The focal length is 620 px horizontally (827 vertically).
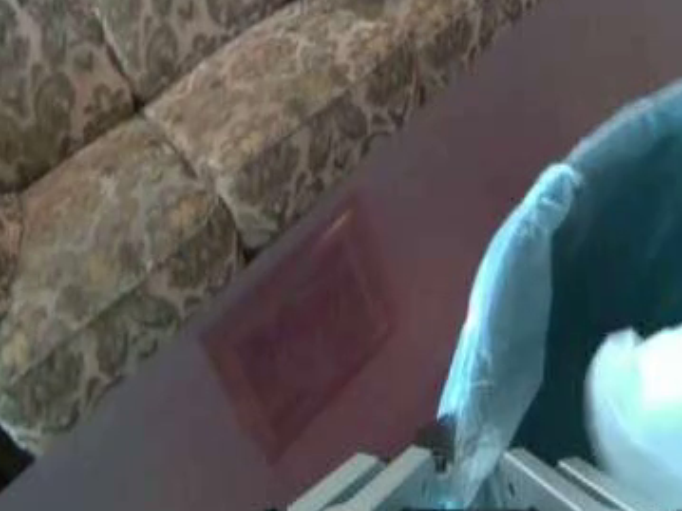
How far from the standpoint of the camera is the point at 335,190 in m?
1.101

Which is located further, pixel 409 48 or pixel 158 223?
pixel 409 48

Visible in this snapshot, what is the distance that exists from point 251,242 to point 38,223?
0.504 metres

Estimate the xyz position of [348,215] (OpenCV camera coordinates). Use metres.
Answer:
(0.017, -0.052, 1.065)

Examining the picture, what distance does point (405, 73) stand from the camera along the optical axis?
1570 mm

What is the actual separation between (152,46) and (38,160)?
1.238 ft

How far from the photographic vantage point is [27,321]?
131.8cm

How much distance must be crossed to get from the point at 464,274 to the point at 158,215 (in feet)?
2.582

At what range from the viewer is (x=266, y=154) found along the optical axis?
143.5cm

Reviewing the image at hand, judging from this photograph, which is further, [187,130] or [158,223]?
[187,130]

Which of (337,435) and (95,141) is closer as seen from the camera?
(337,435)

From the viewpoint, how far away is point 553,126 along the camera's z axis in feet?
3.286

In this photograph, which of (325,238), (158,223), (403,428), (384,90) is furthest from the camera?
(384,90)

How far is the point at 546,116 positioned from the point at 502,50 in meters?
0.226

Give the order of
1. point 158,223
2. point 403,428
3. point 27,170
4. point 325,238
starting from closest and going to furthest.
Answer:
point 403,428, point 325,238, point 158,223, point 27,170

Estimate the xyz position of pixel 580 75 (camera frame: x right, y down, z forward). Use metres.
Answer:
(0.437, -0.247, 1.070)

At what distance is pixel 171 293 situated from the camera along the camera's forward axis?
1.377 meters

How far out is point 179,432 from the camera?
0.890 meters

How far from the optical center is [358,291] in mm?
933

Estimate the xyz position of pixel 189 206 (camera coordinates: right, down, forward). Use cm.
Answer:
(-32.6, -8.2, 141.3)

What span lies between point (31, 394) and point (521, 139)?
39.43 inches

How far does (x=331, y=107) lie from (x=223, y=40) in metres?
0.578

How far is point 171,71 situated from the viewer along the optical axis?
185.5 centimetres
